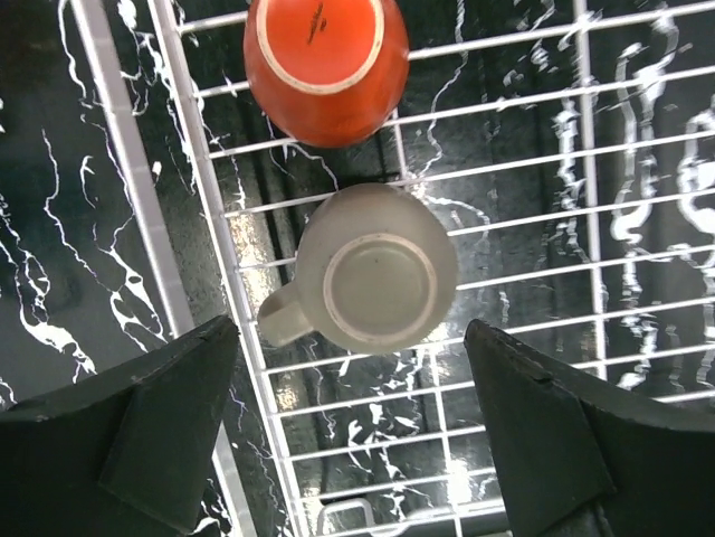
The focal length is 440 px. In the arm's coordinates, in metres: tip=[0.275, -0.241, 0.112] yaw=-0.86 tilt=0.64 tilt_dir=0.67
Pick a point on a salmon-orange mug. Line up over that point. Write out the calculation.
Salmon-orange mug: at (326, 60)
Going straight down, the gripper lands at: (353, 324)
Error right in the image ≈ -0.008 m
Error up in the image ≈ 0.085 m
Image right, in the arm's axes = (cos(yaw), sin(yaw)) = (cos(-0.86), sin(-0.86)) = (0.652, -0.758)
Image up, in the arm's axes = (-sin(yaw), cos(yaw)) = (0.758, 0.652)
Move = error right × image right + error up × image up = -0.008 × (0.652, -0.758) + 0.085 × (0.758, 0.652) = (0.059, 0.061) m
Goal = tip + move = (0.275, -0.241) + (0.059, 0.061) = (0.334, -0.180) m
Distance to move = √(0.059² + 0.061²) = 0.085 m
Lined up already (within 0.02 m)? 0.085 ≥ 0.02, so no
